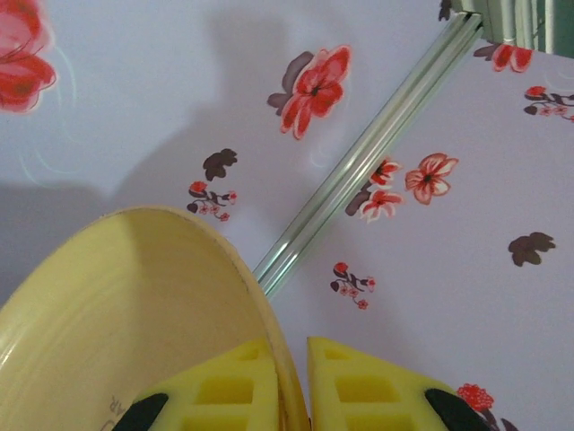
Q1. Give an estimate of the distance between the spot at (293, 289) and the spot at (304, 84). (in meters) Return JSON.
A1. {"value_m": 0.268}

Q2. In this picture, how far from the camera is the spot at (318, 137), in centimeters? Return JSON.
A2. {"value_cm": 44.4}

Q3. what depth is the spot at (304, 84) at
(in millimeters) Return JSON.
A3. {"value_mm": 392}

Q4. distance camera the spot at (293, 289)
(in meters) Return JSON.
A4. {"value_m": 0.488}

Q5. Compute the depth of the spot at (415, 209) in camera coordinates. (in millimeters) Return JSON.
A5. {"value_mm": 436}

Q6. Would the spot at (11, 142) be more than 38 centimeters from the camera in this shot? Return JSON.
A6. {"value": false}

